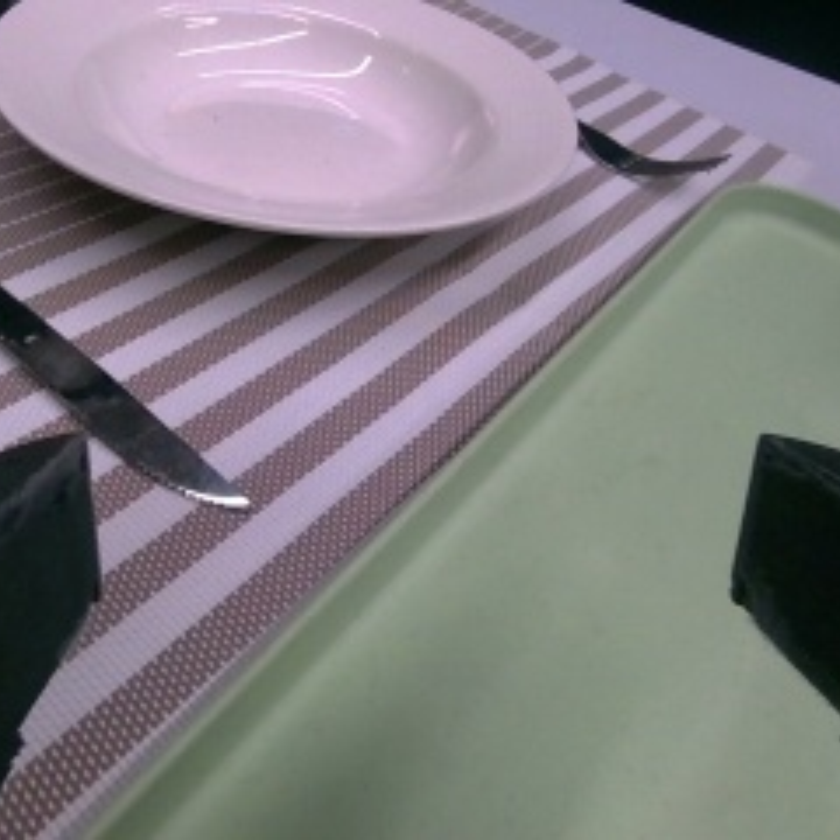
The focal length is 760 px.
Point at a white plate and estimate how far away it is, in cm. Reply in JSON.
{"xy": [330, 117], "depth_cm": 31.6}
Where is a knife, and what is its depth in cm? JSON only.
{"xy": [106, 407], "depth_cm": 19.7}
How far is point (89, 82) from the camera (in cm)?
26.9
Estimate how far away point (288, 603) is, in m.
0.169
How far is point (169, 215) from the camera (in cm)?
26.3
